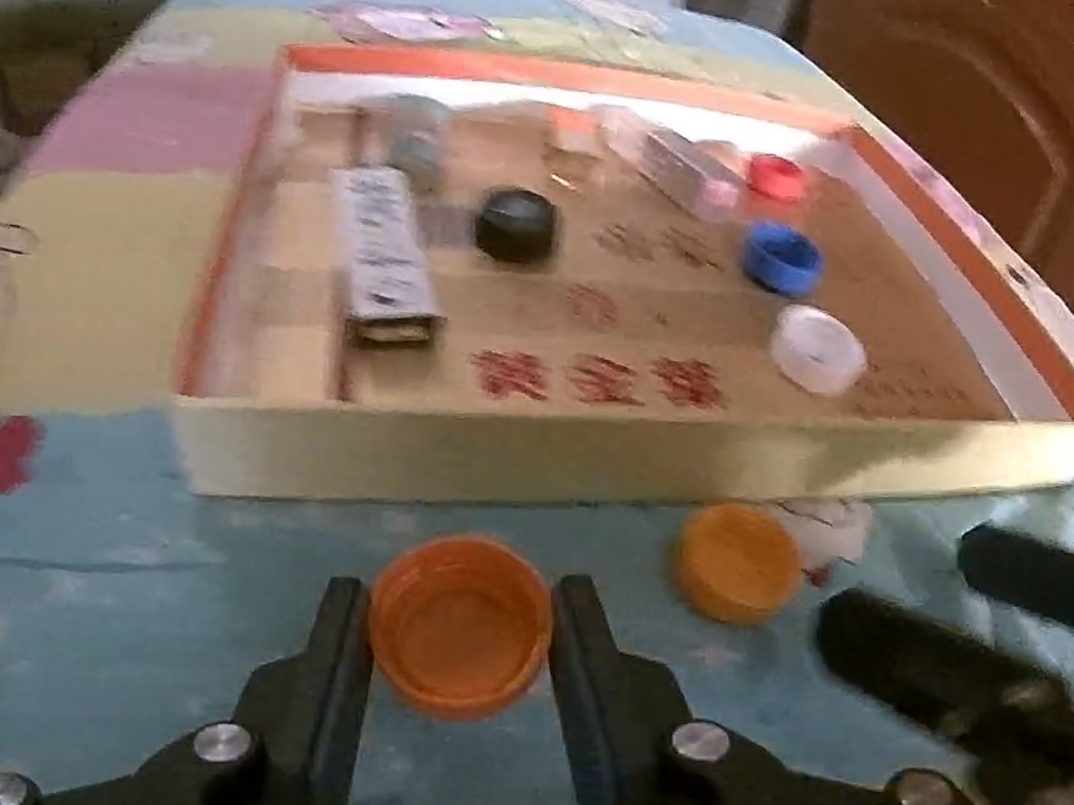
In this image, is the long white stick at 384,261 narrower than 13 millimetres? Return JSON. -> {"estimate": false}
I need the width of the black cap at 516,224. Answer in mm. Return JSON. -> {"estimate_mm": 30}
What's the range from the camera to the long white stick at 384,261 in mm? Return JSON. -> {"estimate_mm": 222}
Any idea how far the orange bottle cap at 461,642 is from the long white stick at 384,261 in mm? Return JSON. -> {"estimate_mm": 135}
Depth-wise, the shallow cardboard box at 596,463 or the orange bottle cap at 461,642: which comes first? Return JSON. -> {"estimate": "orange bottle cap"}
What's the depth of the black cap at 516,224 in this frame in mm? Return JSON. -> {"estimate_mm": 243}
